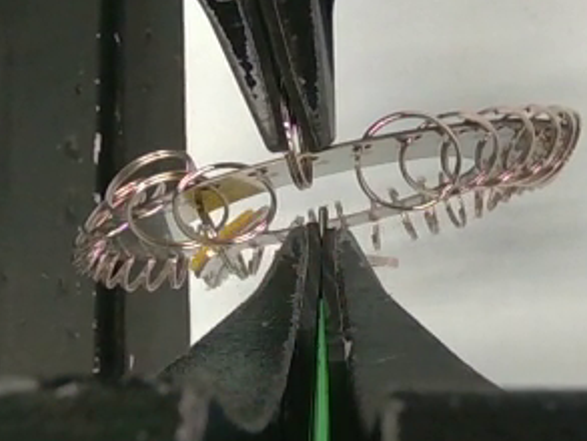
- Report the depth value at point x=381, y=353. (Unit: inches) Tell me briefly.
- Roughly 3 inches.
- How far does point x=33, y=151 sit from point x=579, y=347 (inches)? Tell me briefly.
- roughly 11 inches
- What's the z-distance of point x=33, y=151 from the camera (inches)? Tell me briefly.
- Looks like 15 inches.
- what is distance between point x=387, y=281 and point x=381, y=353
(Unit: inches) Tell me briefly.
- It's about 11 inches.
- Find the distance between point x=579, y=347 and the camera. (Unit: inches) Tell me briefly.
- 13 inches, roughly.
